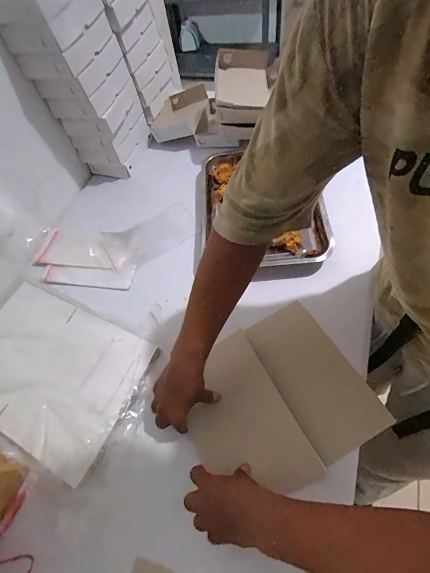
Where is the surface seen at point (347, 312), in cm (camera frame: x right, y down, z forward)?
(24.4, 4.9, 52.4)

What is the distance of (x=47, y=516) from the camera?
16.37 inches

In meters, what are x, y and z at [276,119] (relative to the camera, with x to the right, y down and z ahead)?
(0.055, -0.147, 0.251)

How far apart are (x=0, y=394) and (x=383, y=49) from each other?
0.672m

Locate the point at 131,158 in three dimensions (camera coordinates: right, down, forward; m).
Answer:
(-0.216, -0.332, 0.741)

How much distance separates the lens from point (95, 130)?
2.119 ft

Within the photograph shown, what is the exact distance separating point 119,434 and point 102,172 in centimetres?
64.0

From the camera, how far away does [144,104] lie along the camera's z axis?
0.737m

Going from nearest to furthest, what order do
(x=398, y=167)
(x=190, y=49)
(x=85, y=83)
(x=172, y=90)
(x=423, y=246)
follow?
(x=398, y=167) < (x=423, y=246) < (x=85, y=83) < (x=172, y=90) < (x=190, y=49)

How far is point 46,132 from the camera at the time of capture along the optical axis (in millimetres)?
641

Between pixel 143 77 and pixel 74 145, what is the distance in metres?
0.238

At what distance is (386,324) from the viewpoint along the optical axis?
0.466 m

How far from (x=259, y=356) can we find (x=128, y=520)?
1.059ft

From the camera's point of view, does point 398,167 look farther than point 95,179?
No

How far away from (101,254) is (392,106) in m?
0.576

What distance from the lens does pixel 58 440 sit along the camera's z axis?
438 mm

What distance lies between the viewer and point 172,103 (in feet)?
2.679

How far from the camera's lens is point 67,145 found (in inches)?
27.31

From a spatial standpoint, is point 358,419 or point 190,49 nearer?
point 358,419

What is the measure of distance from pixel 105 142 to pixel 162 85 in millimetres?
258

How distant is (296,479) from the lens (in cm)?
39.6

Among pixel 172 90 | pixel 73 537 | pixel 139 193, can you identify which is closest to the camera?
pixel 73 537

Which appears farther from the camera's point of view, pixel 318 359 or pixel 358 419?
pixel 318 359
